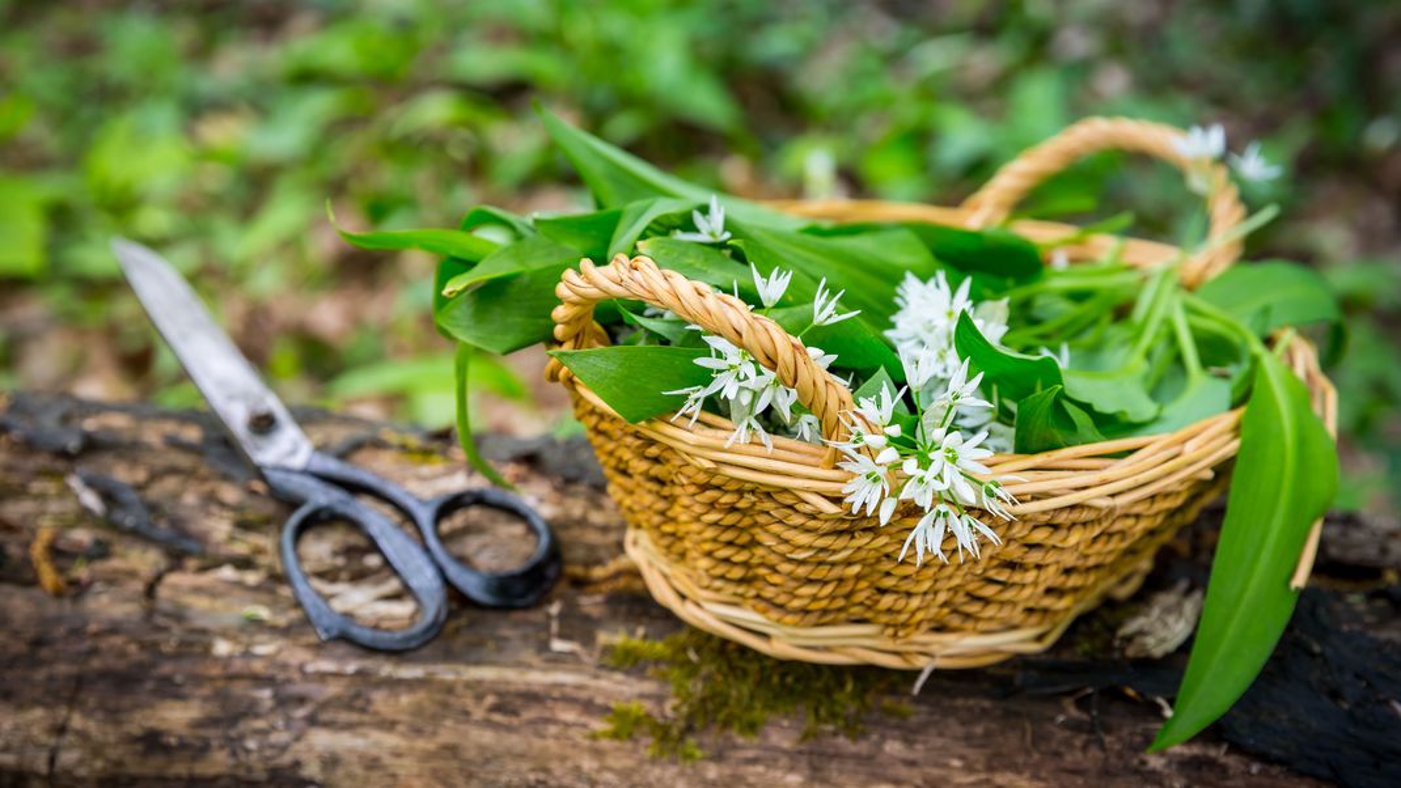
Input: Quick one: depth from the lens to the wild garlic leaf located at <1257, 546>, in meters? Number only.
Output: 0.367
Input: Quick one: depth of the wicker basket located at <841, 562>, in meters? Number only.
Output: 0.354
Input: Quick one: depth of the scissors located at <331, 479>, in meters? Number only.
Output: 0.457
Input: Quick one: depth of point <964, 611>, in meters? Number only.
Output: 0.379
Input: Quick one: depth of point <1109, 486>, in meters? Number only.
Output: 0.336
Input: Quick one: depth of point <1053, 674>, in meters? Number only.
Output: 0.403
